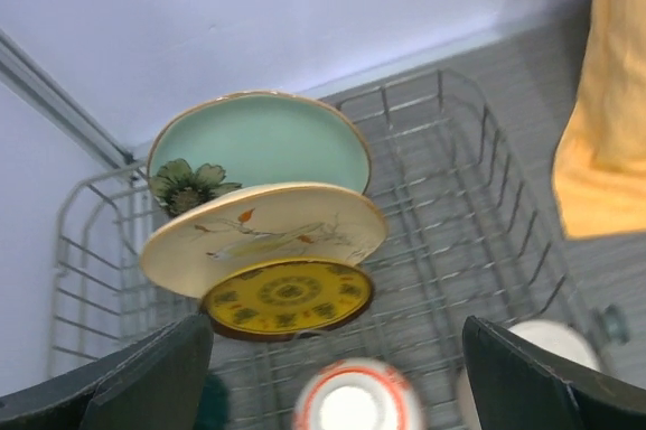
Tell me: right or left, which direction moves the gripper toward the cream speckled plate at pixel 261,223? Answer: left
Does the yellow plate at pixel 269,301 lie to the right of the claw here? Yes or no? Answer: No
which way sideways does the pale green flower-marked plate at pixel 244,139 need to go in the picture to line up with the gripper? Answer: right
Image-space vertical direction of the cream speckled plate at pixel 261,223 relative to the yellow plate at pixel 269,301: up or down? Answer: up
